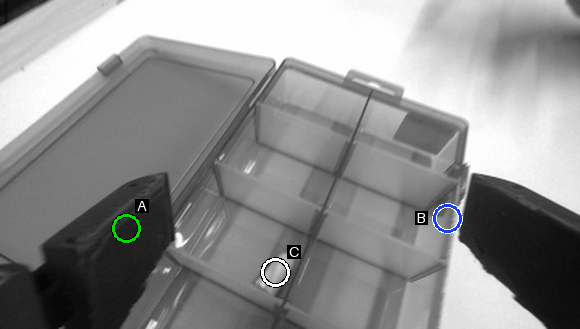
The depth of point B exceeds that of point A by 98 mm.
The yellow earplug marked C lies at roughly 162 mm from the camera.
